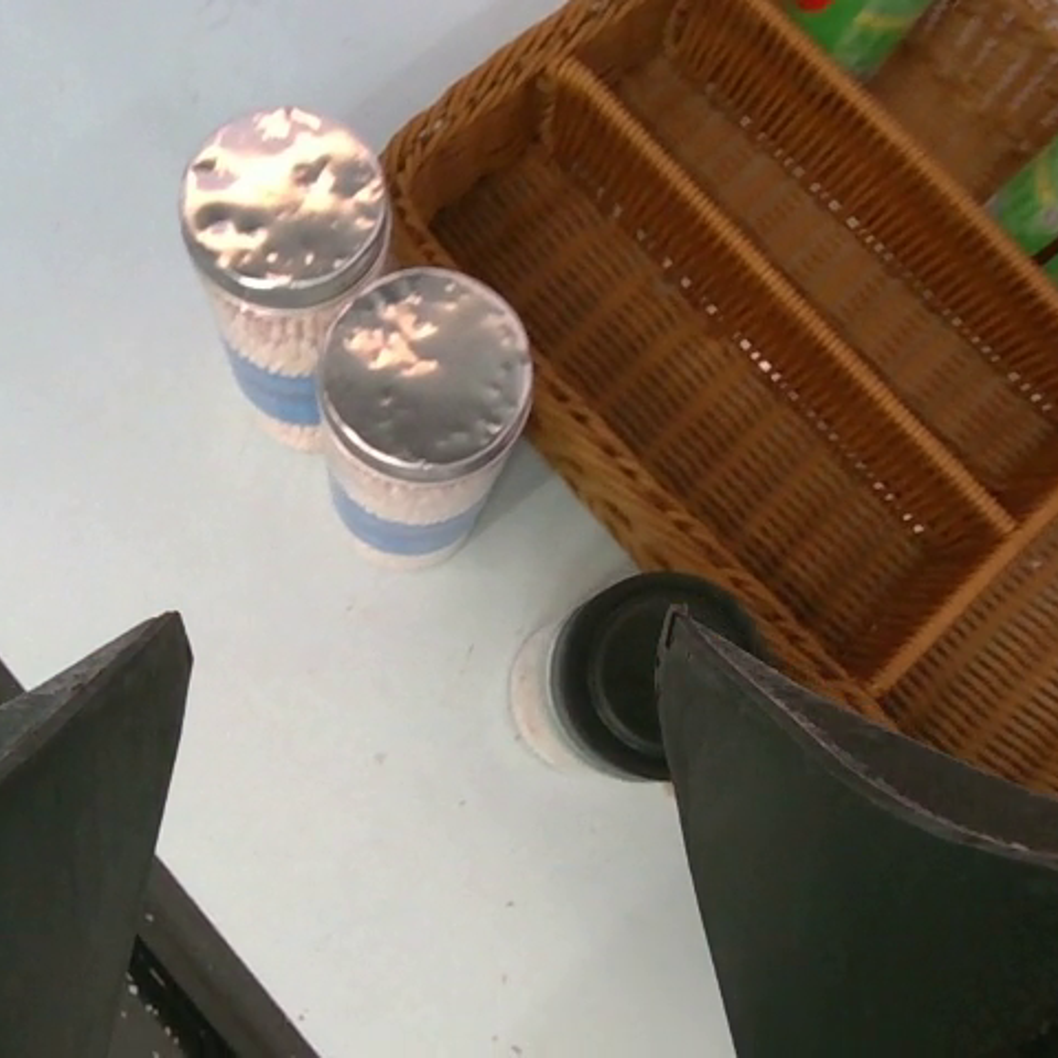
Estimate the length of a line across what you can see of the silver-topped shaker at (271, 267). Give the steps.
True size ≈ 4.7 cm
Edge pixels: (184, 235), (349, 297)
Size in pixels = √((349 - 184)² + (297 - 235)²) = 176 px
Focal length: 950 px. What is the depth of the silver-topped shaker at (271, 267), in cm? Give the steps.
Distance = focal length × true size / size in pixels = 950 × 4.7 / 176 = 25.4 cm
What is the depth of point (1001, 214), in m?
0.389
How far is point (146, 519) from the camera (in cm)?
39.0
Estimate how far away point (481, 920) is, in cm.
36.3
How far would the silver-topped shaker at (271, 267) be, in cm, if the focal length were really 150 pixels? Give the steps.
Distance = focal length × true size / size in pixels = 150 × 4.7 / 176 = 4.0 cm
